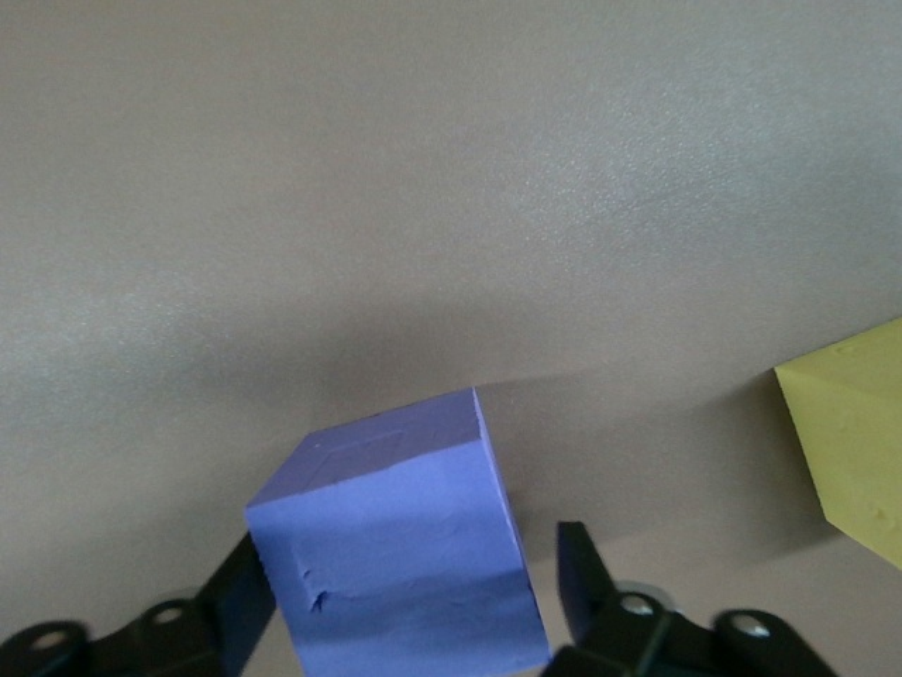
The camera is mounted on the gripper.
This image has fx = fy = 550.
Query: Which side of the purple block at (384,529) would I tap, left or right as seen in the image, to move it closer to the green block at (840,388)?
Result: Left.
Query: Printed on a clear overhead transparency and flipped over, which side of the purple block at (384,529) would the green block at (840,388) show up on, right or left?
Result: Left.
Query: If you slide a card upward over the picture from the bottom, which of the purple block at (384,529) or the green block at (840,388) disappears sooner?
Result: The purple block.
